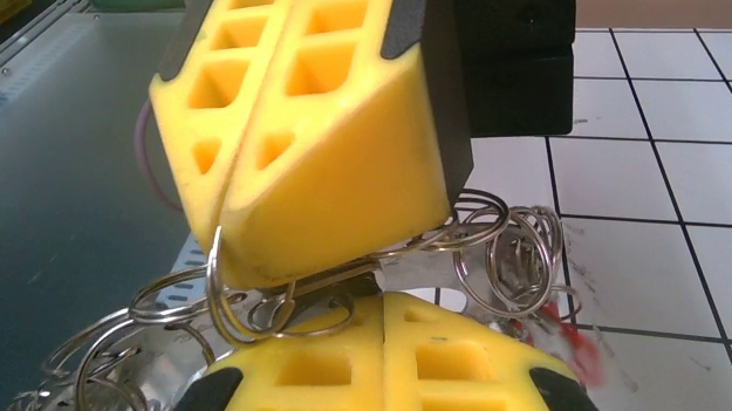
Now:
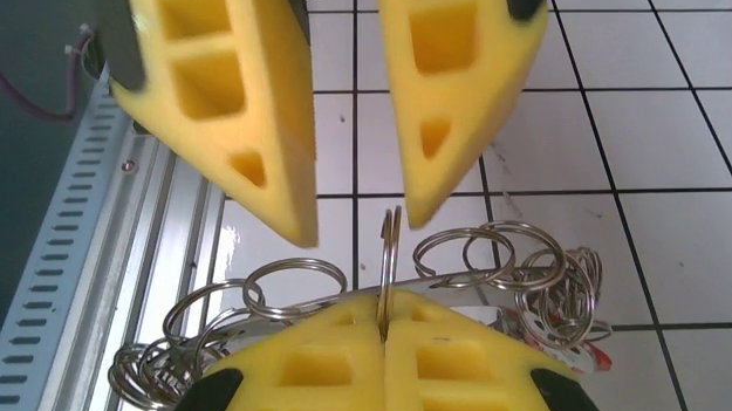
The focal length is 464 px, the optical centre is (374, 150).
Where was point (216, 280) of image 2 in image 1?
hidden
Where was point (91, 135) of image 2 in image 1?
hidden
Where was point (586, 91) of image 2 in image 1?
[686, 225]
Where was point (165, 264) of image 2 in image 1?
hidden
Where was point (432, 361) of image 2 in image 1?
on the gripper
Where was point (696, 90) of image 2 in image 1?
out of view
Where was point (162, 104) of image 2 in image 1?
moved
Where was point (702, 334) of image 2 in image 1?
out of view
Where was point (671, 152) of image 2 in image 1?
out of view
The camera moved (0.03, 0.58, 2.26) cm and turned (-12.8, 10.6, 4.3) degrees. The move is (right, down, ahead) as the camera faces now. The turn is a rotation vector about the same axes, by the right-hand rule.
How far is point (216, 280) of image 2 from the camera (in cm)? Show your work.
Same point in image 1: hidden, so can't triangulate
Depth by eye ≈ 31.6 cm
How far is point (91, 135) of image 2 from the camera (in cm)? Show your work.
Same point in image 1: hidden, so can't triangulate
Depth by eye ≈ 37.6 cm
